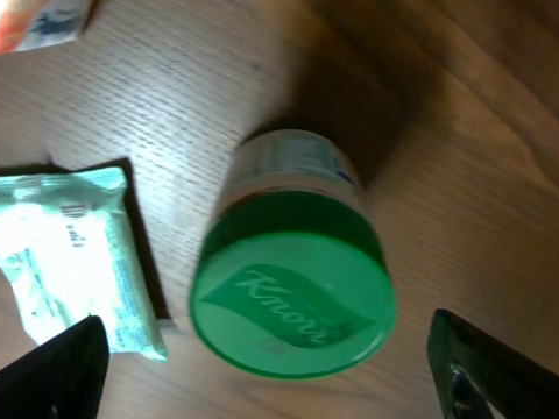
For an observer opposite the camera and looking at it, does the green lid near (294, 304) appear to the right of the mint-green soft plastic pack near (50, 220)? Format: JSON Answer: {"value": "no"}
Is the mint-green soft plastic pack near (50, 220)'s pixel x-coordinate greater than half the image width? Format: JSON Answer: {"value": "no"}
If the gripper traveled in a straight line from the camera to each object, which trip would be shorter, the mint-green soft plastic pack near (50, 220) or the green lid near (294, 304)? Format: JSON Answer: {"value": "the green lid"}
